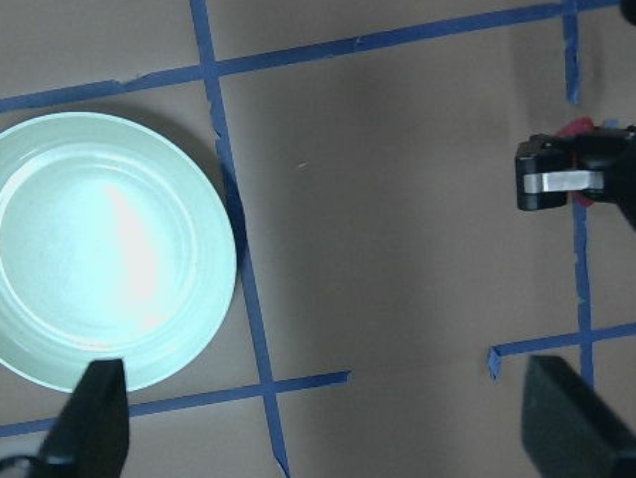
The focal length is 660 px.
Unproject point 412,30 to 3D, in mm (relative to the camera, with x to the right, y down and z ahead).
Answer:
(62, -136, 433)

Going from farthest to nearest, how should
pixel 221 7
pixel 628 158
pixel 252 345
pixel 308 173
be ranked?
1. pixel 252 345
2. pixel 308 173
3. pixel 221 7
4. pixel 628 158

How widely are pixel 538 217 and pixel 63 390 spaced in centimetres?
36.9

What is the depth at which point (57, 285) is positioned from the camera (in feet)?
1.504

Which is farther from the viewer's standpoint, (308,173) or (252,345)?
(252,345)

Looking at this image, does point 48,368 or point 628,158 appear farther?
point 48,368

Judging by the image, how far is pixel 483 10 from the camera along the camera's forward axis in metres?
0.433

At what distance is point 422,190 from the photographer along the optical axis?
46.6cm

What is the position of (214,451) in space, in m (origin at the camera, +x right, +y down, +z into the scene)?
(-0.080, 0.164, 0.514)

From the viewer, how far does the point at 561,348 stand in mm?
510

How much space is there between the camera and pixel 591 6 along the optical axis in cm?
43.8

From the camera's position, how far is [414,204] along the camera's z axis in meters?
0.469

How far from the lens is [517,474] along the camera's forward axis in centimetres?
54.0

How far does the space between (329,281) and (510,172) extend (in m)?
0.147

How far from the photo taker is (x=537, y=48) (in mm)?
444

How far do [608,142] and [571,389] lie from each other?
0.185m

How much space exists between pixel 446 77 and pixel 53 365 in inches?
13.31

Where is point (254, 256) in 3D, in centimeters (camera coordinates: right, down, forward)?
(-4.5, 1.2, 47.0)

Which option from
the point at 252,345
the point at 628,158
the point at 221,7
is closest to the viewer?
the point at 628,158

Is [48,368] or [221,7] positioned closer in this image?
[221,7]

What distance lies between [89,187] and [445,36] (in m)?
0.258

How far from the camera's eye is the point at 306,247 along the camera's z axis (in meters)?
0.472

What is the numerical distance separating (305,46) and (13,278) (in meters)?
0.257
